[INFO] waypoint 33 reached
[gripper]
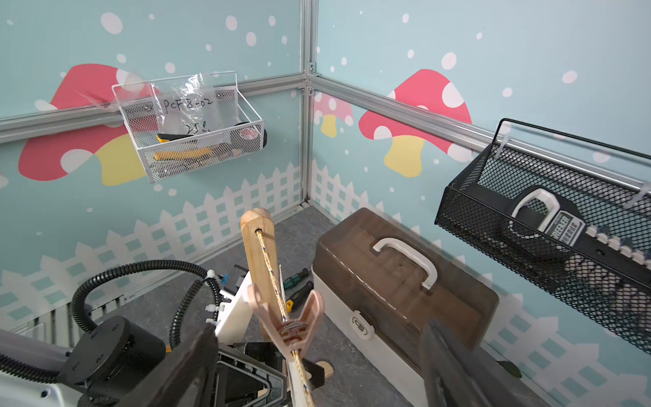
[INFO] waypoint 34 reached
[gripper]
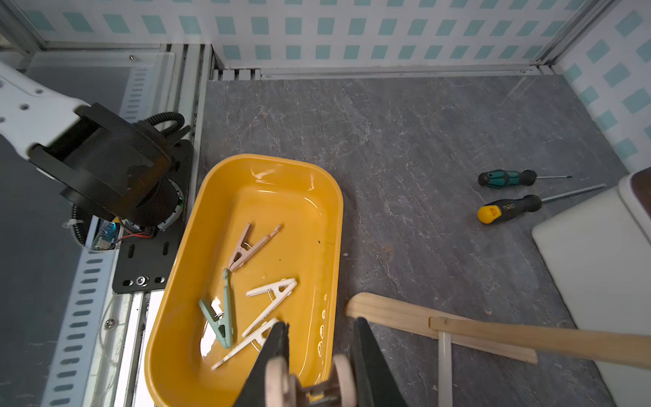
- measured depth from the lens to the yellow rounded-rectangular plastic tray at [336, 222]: 28.6 cm
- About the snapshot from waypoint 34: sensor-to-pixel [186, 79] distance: 42.0 cm
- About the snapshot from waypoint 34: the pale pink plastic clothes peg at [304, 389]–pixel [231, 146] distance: 35.8 cm
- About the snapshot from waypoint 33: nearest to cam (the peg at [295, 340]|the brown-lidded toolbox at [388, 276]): The peg
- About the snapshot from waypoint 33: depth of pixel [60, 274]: 55.9 cm
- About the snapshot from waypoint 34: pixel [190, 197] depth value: 34.0 cm
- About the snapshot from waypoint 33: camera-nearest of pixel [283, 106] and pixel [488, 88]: Pixel [488, 88]
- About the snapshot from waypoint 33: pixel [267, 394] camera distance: 20.6 cm
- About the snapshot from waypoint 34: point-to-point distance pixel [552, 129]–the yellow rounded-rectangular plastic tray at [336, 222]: 45.9 cm
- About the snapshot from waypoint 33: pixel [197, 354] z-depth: 7.6 cm
